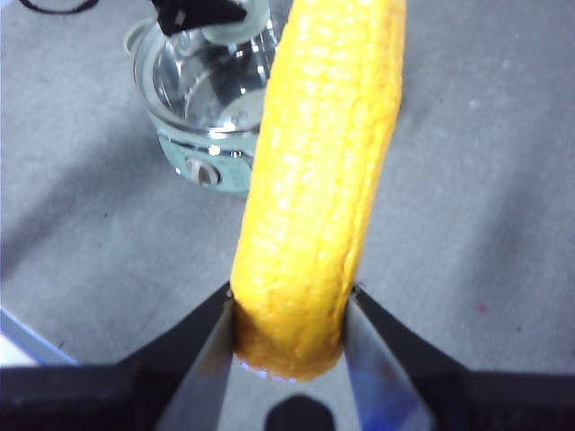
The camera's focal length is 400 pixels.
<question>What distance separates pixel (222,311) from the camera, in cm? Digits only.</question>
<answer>10.6</answer>
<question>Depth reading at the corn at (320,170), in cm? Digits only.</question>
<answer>10.6</answer>
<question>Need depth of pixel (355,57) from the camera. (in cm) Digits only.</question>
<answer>10.4</answer>
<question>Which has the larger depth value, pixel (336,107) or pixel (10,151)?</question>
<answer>pixel (10,151)</answer>
